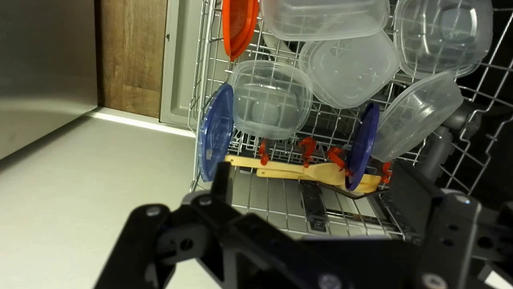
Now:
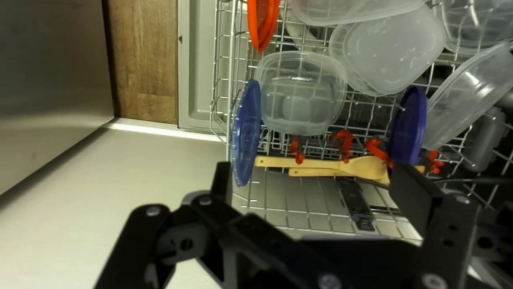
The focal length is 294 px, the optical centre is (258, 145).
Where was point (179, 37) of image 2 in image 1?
[167, 35]
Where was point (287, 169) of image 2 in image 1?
[255, 169]
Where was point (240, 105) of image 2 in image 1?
[210, 106]
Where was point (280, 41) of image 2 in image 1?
[256, 50]
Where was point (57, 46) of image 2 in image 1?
[45, 32]
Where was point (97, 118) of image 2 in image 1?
[80, 106]
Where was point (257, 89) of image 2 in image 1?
[230, 92]
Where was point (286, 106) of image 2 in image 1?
[256, 110]
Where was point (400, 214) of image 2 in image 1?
[353, 218]
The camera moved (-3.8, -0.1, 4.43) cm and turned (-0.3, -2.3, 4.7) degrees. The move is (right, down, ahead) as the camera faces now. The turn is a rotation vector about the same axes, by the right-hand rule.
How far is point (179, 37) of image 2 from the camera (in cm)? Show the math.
In image 1: (167, 35)
Lens distortion: small
Corrected for the turn = (167, 35) rotated by (0.3, 2.3, -4.7) degrees = (171, 42)
Disparity in x = 171 - 179 = -8 px, too small to triangulate
Depth ~ 88.9 cm
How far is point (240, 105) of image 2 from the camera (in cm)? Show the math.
In image 1: (210, 106)
Lens distortion: small
Corrected for the turn = (210, 106) rotated by (0.3, 2.3, -4.7) degrees = (219, 108)
Disparity in x = 219 - 240 = -21 px
Pixels from centre = 219 - 258 = -39 px
Depth = (focal length * move right - pixels from centre * move ahead) / disparity = (294 * (-3.8) - (-39) * 4.43) / (-21) = (-1117.2 - (-172.77)) / (-21) = -944.43 / (-21) = 45.0 cm
